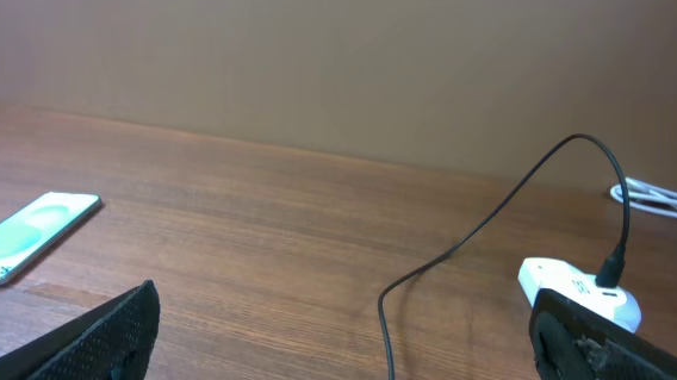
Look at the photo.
Robot, how far forward along the gripper's axis is the phone from your fingertips? [millimetres] Reply in plain English. The phone is 236 mm ahead.
sideways offset the phone vs gripper
[millimetres] Reply in plain English. It's 324 mm to the left.
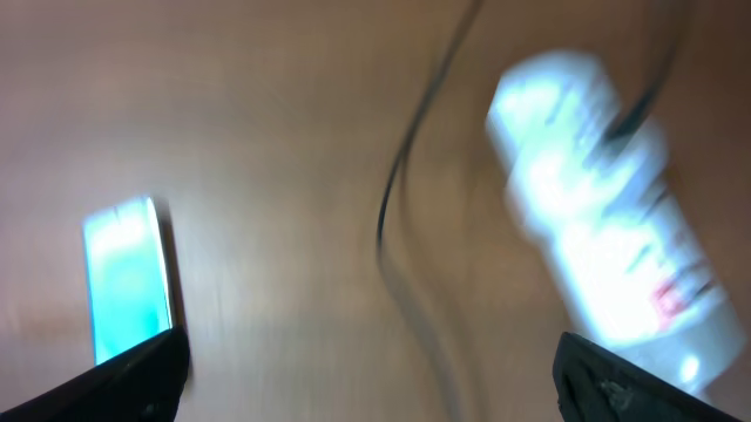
Robot, how far forward along the gripper's axis is the phone from your fingertips? [millimetres] Reply in plain English. The phone is 174 mm ahead.
sideways offset the phone vs gripper
[millimetres] Reply in plain English. It's 193 mm to the left.
